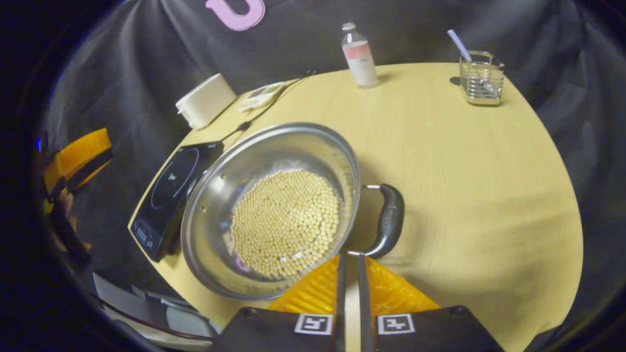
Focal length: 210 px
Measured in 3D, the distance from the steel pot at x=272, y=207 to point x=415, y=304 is 10.2 inches.
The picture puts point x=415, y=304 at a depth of 2.9 inches.
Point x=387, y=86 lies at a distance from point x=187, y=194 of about 20.8 inches.
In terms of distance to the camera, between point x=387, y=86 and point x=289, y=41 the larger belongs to point x=289, y=41.
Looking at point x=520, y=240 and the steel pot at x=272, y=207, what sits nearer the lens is point x=520, y=240.
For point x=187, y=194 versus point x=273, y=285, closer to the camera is point x=273, y=285.
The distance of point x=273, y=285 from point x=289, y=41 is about 29.2 inches.
